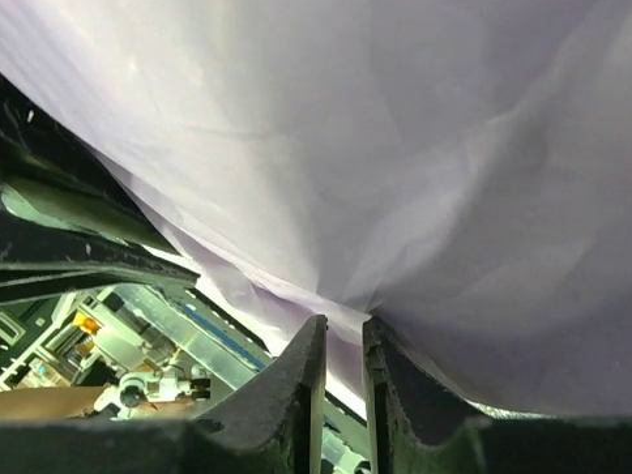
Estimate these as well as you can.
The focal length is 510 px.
The thin lilac-purple paper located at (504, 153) left of the gripper?
Answer: nope
